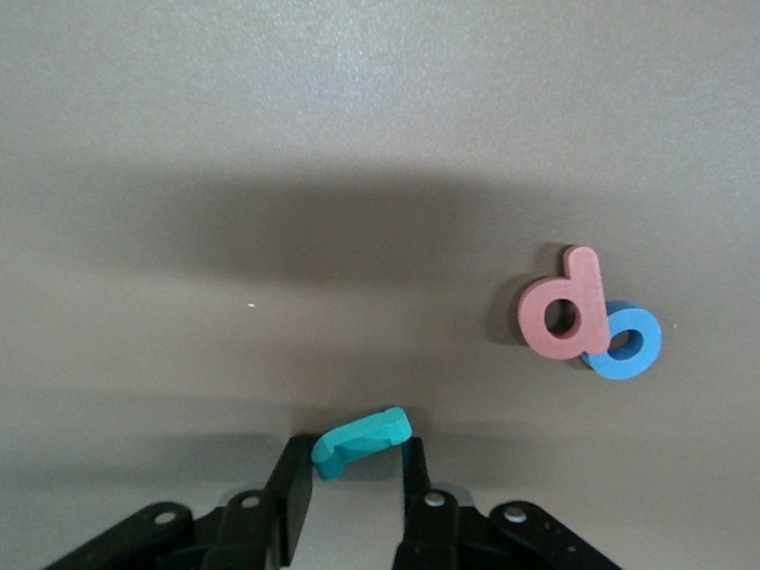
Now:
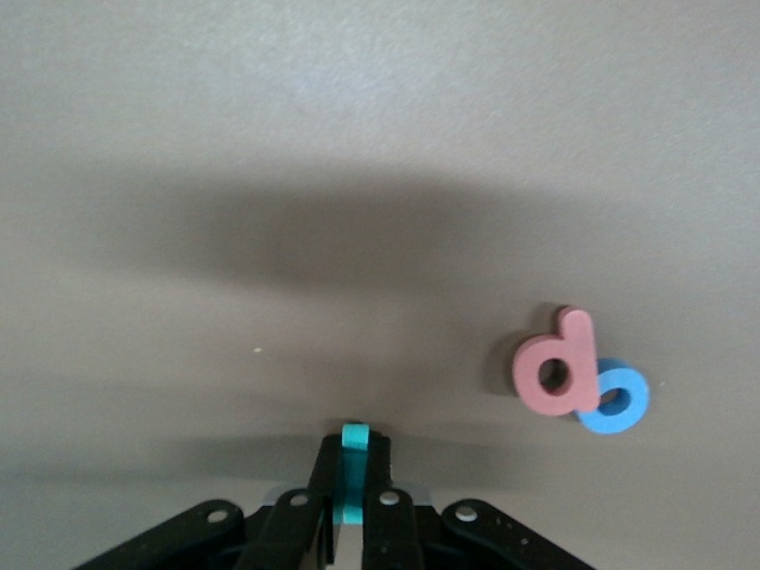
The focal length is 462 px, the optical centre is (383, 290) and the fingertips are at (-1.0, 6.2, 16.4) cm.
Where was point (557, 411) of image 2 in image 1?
[566, 355]
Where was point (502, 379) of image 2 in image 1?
[508, 328]
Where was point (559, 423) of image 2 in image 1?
[569, 372]
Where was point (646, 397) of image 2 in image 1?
[659, 338]
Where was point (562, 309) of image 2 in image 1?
[567, 248]
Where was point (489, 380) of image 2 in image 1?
[494, 330]
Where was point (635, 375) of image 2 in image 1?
[647, 315]
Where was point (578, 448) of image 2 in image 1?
[591, 405]
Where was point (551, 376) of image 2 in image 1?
[559, 321]
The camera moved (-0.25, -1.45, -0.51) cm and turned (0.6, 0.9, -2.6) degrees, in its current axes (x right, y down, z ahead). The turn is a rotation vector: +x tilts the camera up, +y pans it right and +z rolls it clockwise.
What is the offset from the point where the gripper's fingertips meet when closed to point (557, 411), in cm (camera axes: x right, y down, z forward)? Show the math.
Match in image 1: (566, 355)
Lens distortion: small
With the camera's turn undone = (566, 355) rotated by (-0.6, -0.9, 2.6) degrees = (555, 368)
Parallax in y = 368 - 411 = -43 px
Pixels from centre = 368 - 290 = 78 px
Depth = (focal length * move down - pixels from centre * move ahead) / parallax = (462 * (-1.45) - 78 * (-0.51)) / (-43) = (-669.9 - (-39.78)) / (-43) = -630.12 / (-43) = 14.7 cm
Right of the camera = (x - centre x) * depth / focal length = (557 - 383) * 14.7 / 462 = 5.5 cm
Down from the camera = (y - centre y) * depth / focal length = (411 - 290) * 14.7 / 462 = 3.8 cm
Offset = (right, down, depth) - fingertips = (5.5, 3.8, 14.7) - (-1.0, 6.2, 16.4) = (6.5, -2.4, -1.7) cm
If I closed now, would that point be between the fingertips? no
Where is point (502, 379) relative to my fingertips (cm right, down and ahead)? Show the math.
Match in image 1: (508, 328)
Lens distortion: small
With the camera's turn undone = (508, 328) rotated by (-0.6, -0.9, 2.6) degrees = (498, 338)
Parallax in y = 338 - 379 = -41 px
Pixels from centre = 338 - 290 = 48 px
Depth = (focal length * move down - pixels from centre * move ahead) / parallax = (462 * (-1.45) - 48 * (-0.51)) / (-41) = (-669.9 - (-24.48)) / (-41) = -645.42 / (-41) = 15.7 cm
Right of the camera = (x - centre x) * depth / focal length = (502 - 383) * 15.7 / 462 = 4.0 cm
Down from the camera = (y - centre y) * depth / focal length = (379 - 290) * 15.7 / 462 = 3.0 cm
Offset = (right, down, depth) - fingertips = (4.0, 3.0, 15.7) - (-1.0, 6.2, 16.4) = (5.0, -3.2, -0.7) cm
If I closed now, would that point be between the fingertips? no
